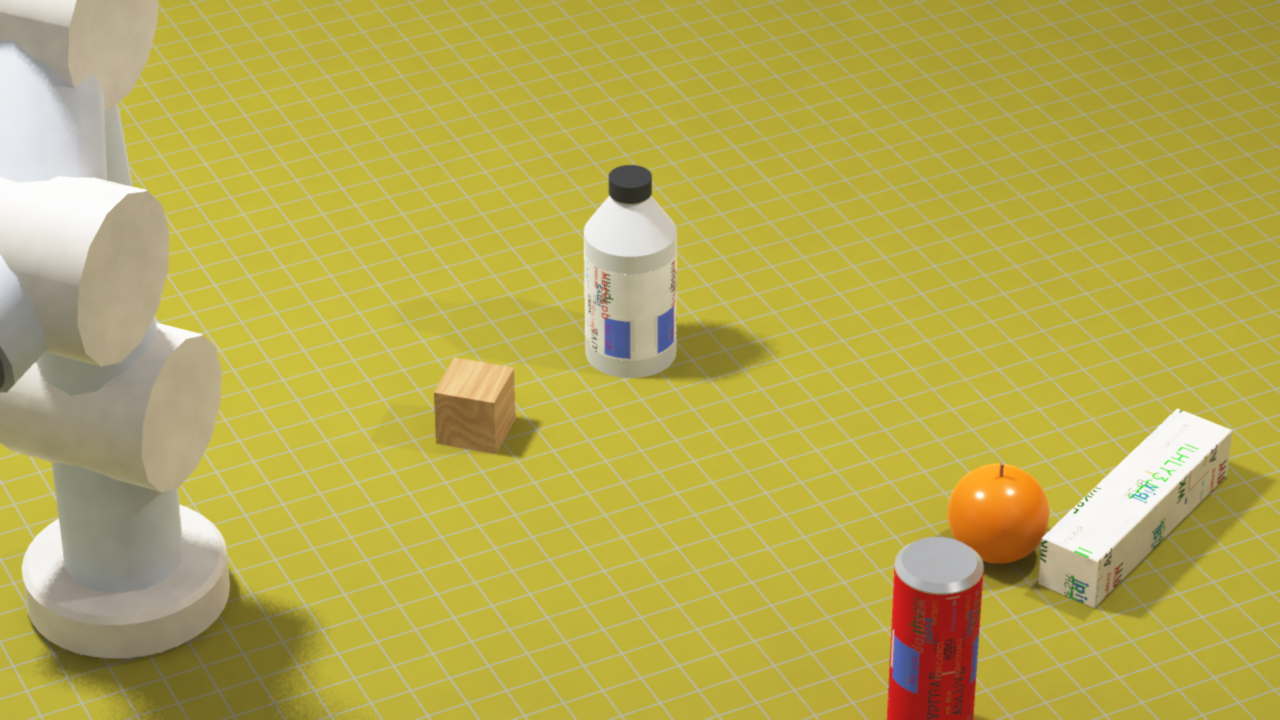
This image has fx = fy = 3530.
Depth of point 1125,459 from the viewer? Report lengths in cm. Just the number. 234
Depth of the cube at pixel 474,405 from the viewer? Report lengths in cm. Just the number. 239
Depth of the box at pixel 1134,508 from the viewer? Report lengths in cm. Just the number. 230
Depth of the bottle at pixel 630,279 from the viewer? Report lengths in cm. Just the number. 244
Depth of point 96,543 from the viewer? Report lengths in cm. Just the number. 221
